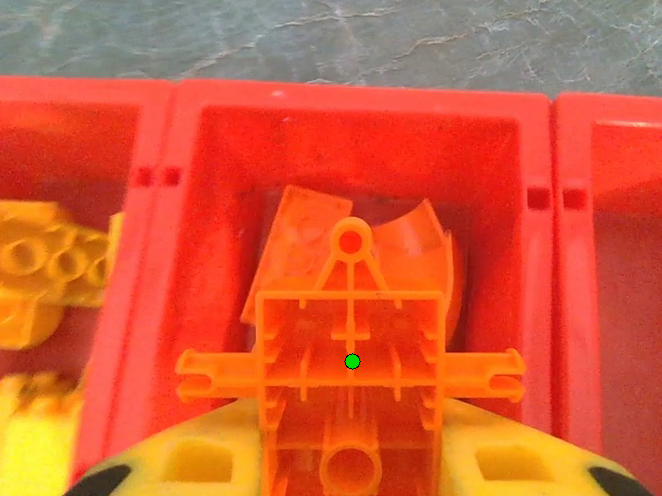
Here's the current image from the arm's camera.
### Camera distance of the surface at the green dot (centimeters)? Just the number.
7.3

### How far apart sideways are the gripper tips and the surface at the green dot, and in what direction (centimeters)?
left: 0.1

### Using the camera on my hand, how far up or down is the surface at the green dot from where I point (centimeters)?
up: 2.5

